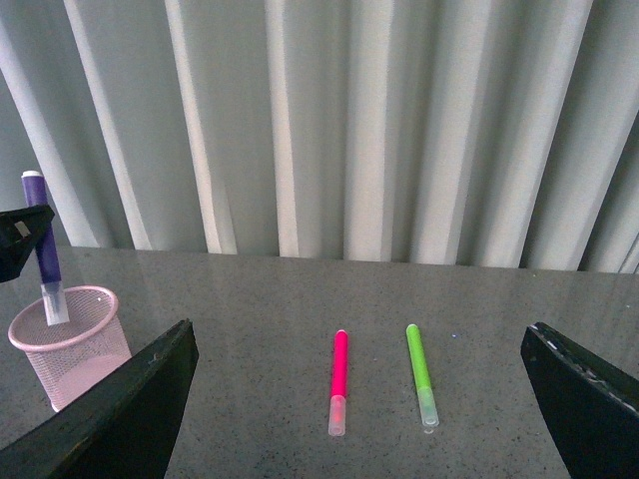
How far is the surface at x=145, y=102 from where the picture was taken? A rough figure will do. Approx. 22 inches.
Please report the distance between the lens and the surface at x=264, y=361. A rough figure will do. Approx. 18 inches.
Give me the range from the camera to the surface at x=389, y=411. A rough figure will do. Approx. 16 inches.
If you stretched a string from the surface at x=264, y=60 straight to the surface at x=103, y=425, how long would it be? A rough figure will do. Approx. 22 inches.
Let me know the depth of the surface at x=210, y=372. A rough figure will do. Approx. 17 inches.
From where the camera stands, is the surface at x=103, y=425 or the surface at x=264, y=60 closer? The surface at x=103, y=425.
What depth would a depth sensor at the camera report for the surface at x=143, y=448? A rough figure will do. Approx. 3 inches.
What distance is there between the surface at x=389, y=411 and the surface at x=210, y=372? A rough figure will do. Approx. 8 inches.
